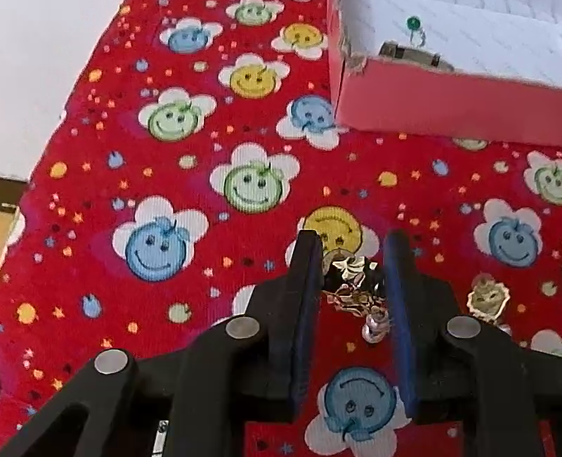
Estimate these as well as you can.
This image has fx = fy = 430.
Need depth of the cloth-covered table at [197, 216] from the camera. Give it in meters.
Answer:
Close to 0.192 m.
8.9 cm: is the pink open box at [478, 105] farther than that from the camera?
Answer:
Yes.
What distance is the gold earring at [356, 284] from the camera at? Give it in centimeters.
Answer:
That's 12.8 cm.
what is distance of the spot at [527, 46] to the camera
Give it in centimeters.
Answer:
Maybe 28.0 cm.
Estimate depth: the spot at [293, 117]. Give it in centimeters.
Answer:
Around 22.7 cm.
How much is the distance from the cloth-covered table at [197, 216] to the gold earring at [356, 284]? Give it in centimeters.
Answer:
They're about 9.0 cm apart.
